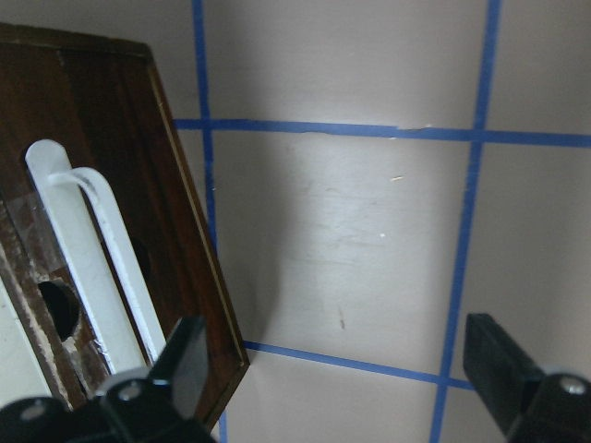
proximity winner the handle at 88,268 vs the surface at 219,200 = handle at 88,268
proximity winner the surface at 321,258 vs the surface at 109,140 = surface at 109,140
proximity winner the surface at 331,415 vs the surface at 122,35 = surface at 122,35
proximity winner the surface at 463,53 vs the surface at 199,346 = surface at 199,346
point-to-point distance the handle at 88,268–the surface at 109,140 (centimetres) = 10.2
